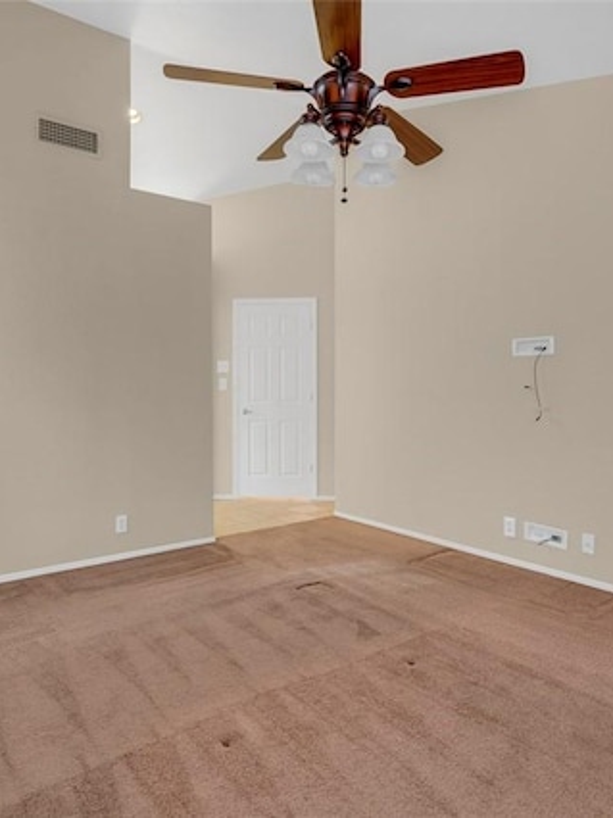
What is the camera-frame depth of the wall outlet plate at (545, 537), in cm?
360.0
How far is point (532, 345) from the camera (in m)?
3.627
